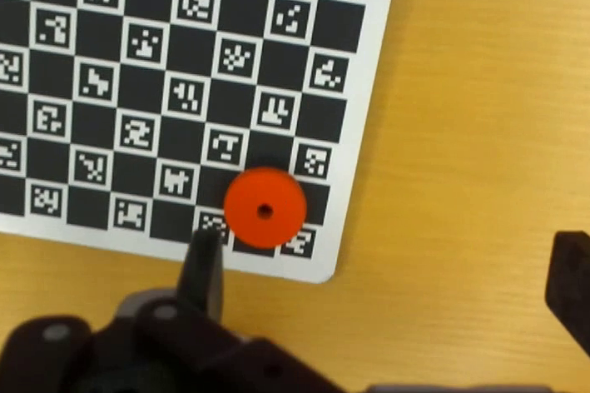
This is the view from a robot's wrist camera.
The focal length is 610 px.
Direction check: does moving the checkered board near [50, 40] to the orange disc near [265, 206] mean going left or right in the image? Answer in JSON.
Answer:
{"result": "right"}
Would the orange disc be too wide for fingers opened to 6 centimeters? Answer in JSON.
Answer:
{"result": false}
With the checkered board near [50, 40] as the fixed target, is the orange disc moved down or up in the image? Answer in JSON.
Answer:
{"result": "up"}
